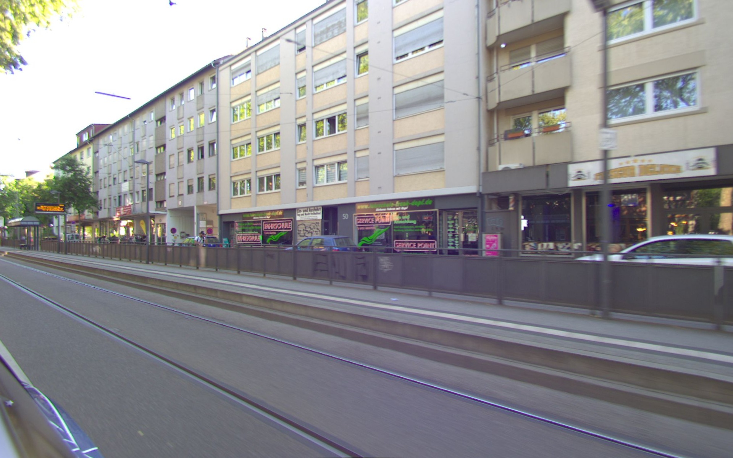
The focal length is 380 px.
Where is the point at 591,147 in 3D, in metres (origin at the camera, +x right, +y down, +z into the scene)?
(8.17, -2.74, 13.47)

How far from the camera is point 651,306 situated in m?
5.24

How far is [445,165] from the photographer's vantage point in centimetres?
1730

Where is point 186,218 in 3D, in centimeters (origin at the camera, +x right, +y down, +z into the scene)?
(-1803, -93, 3939)

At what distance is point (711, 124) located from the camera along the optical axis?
450 inches

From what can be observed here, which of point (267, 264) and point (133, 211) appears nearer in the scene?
point (267, 264)

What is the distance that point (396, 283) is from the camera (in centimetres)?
811

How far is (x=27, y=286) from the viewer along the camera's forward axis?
12.0 metres

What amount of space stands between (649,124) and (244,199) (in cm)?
2416

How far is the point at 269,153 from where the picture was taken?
26.2 meters

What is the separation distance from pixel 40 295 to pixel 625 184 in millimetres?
17715

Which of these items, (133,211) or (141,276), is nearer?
(141,276)

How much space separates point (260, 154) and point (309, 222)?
23.2ft

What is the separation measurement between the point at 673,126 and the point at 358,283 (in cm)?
1136

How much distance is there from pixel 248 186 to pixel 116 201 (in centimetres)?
2608

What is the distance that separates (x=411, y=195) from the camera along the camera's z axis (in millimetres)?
18398

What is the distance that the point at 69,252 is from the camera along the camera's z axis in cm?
2658

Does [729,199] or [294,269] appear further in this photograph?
[729,199]

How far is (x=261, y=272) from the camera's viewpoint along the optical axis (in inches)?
450

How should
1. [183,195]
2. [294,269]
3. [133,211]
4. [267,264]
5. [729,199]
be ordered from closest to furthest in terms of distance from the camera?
[294,269]
[267,264]
[729,199]
[183,195]
[133,211]

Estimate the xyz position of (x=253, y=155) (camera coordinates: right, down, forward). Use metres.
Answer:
(-7.75, -5.08, 27.46)

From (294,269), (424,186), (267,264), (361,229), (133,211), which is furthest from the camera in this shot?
(133,211)

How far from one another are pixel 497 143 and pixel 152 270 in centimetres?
1407
